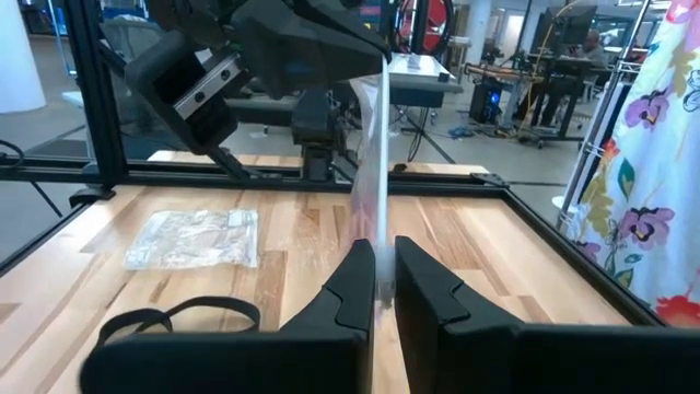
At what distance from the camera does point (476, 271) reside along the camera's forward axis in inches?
18.87

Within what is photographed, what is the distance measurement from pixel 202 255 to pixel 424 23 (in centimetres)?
120.6

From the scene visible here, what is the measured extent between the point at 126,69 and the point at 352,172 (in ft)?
1.706

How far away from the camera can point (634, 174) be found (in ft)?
4.072

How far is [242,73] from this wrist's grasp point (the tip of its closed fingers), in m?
0.154

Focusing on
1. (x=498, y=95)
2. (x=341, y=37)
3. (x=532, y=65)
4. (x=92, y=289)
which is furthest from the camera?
(x=498, y=95)

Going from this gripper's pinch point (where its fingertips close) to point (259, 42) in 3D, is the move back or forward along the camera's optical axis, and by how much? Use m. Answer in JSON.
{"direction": "forward", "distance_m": 0.084}

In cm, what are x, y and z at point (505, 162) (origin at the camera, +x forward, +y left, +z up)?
(344.2, -153.6, 33.3)

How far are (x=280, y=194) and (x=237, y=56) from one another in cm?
45.5

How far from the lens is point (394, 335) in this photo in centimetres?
36.9

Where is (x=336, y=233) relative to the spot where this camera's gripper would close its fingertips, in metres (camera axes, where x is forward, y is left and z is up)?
(0.433, 0.027, -0.037)

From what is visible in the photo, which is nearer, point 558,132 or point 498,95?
point 558,132

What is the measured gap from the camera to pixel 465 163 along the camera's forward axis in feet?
10.902

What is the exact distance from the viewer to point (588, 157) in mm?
1631

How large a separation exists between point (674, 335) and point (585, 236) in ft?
5.544

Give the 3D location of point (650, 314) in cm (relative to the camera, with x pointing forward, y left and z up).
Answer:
(40.2, -34.5, -13.4)

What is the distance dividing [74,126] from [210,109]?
3.839m

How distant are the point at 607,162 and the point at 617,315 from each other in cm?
118.5

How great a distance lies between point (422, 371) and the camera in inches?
2.92

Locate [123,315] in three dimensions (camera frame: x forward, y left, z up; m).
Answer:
(0.353, 0.224, -0.119)

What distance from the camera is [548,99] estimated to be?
3954mm

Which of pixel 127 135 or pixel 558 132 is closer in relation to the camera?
pixel 127 135

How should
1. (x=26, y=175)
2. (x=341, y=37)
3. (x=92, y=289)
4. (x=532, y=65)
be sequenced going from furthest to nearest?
1. (x=532, y=65)
2. (x=26, y=175)
3. (x=92, y=289)
4. (x=341, y=37)

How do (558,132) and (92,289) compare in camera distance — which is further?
(558,132)

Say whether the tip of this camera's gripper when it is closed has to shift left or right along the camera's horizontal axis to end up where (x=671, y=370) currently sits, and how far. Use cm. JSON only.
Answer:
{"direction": "right", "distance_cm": 2.1}

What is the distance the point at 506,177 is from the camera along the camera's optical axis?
3081mm

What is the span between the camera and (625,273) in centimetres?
125.8
